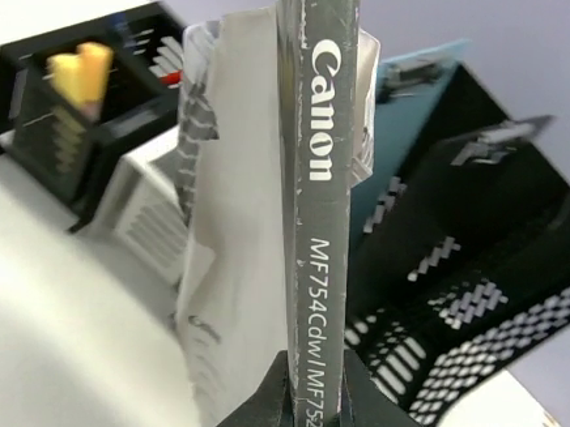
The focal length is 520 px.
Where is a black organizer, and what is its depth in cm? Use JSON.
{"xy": [68, 152], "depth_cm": 42.4}
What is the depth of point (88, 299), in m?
0.457
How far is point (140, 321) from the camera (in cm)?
47.5
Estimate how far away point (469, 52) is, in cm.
55.6
